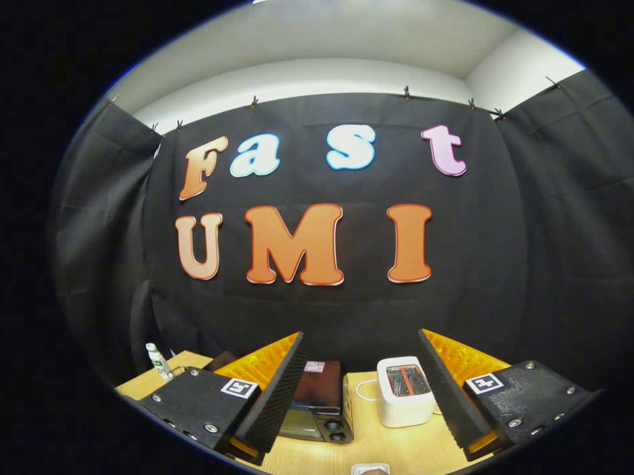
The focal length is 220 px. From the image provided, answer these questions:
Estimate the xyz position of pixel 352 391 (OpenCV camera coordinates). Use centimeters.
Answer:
(7.4, 50.8, 46.6)

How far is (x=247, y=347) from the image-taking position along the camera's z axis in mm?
732

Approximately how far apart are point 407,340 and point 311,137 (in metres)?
0.93

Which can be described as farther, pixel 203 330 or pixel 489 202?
pixel 203 330

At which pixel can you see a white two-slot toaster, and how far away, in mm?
[404,391], 292 mm

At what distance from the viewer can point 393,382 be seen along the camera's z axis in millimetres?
331

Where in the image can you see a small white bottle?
(157,361)

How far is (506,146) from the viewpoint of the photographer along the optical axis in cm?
61.9

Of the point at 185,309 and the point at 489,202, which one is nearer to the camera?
the point at 489,202

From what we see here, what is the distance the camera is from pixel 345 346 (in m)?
0.66

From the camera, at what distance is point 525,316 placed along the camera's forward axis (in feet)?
1.62

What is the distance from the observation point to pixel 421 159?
0.67 metres

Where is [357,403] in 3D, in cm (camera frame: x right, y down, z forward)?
(7.8, 50.5, 40.2)

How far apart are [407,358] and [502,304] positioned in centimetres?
49.6

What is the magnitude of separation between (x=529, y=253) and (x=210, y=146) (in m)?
1.48

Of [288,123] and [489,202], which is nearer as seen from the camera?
[489,202]

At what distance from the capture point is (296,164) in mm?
755

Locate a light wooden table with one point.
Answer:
[391, 448]

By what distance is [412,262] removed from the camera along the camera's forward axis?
64.4 centimetres

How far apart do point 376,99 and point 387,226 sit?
66.8cm

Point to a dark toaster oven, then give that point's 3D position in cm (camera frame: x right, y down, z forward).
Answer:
(319, 406), at (-1.5, 32.1, 25.3)
